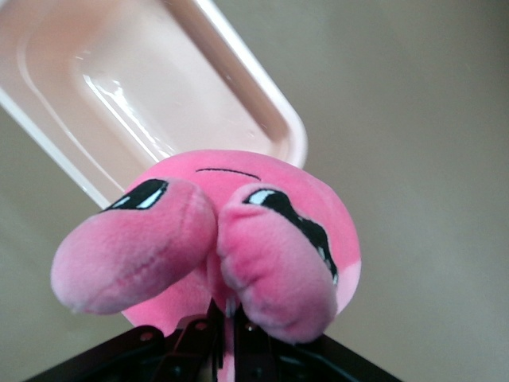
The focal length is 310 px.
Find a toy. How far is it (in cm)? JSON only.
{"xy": [232, 227], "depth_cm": 12.4}
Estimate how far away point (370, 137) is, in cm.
46.7
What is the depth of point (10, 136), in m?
0.466
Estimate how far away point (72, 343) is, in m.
0.565
